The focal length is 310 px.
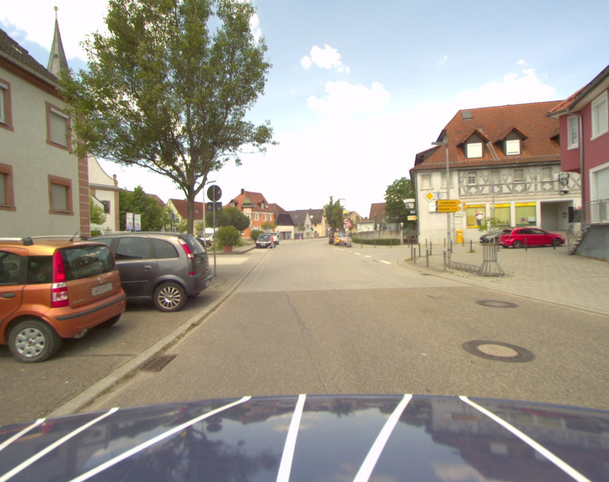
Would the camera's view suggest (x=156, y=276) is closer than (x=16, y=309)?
No

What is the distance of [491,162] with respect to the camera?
96.1ft

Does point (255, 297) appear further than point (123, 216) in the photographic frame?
No

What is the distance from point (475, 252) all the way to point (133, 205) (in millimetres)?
63642

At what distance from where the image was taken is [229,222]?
28.7 m

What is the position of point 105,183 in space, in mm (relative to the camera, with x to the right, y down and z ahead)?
(-38522, -11191, 60273)

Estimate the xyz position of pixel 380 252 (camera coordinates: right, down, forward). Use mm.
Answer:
(5633, 810, 23336)

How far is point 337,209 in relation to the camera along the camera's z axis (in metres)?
37.4

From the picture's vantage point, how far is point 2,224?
31.5 feet

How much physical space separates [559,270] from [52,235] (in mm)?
18483

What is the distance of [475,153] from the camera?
30.3m

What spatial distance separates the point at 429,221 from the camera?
30489mm

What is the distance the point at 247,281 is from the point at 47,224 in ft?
25.0

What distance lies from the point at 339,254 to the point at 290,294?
46.1 ft

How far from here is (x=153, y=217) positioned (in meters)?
65.4

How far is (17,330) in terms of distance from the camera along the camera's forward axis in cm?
372

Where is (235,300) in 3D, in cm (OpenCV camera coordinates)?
(-178, 153, 806)

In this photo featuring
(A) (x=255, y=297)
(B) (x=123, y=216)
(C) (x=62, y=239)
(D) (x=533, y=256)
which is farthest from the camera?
(B) (x=123, y=216)

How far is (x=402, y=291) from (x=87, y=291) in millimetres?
7110

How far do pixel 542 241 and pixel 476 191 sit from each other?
9.76 metres

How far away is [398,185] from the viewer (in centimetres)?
7497

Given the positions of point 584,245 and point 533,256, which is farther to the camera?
point 533,256

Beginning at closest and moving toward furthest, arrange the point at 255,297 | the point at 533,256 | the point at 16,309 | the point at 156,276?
the point at 16,309
the point at 156,276
the point at 255,297
the point at 533,256
